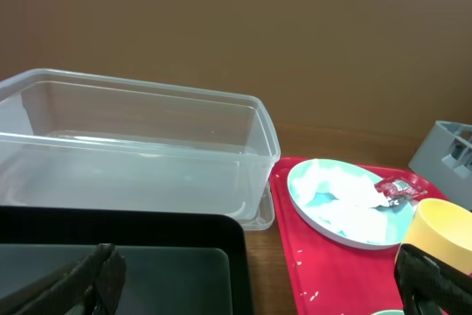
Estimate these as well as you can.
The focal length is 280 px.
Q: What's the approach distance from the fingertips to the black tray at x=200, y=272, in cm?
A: Looking down the gripper's axis, the fingertips are behind the black tray at x=200, y=272 by 13.0 cm.
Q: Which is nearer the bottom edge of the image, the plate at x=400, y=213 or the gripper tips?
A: The gripper tips are nearer the bottom of the image than the plate at x=400, y=213.
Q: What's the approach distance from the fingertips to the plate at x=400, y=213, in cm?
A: Looking down the gripper's axis, the fingertips are behind the plate at x=400, y=213 by 25.5 cm.
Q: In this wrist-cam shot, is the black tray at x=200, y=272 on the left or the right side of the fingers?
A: In this image, the black tray at x=200, y=272 sits on the gripper's left.
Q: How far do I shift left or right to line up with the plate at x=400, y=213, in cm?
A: The lateral offset of the plate at x=400, y=213 from the gripper fingertips is 20.0 cm right.
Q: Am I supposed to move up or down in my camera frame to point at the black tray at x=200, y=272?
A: The gripper, to aim squarely at the black tray at x=200, y=272, must move in the image down.
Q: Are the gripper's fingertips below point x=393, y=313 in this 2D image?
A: No.
